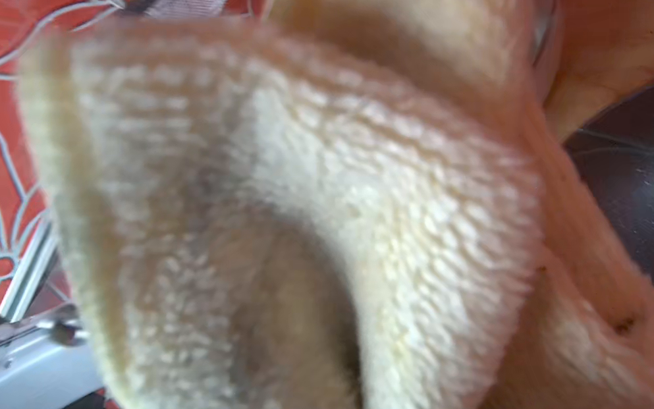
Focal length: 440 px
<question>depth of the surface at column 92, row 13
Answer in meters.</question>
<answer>Roughly 0.678 m from the viewpoint.</answer>
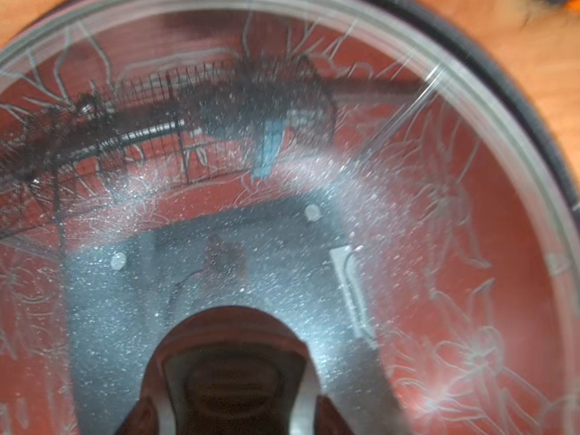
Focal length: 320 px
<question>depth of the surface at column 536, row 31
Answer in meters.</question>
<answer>Roughly 0.258 m from the viewpoint.</answer>
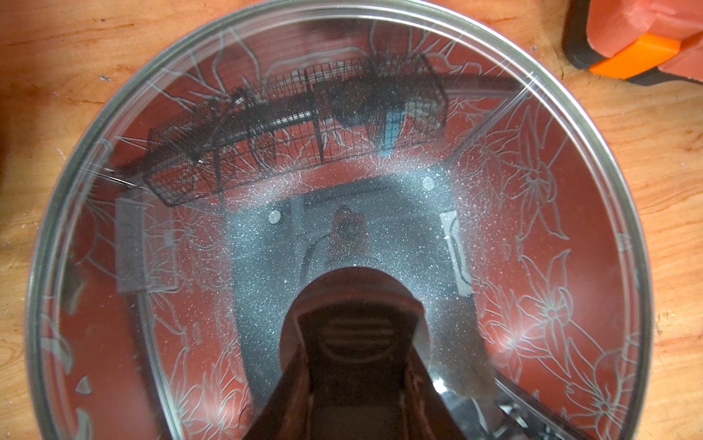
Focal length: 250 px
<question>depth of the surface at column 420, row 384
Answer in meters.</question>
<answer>Roughly 0.075 m from the viewpoint.</answer>
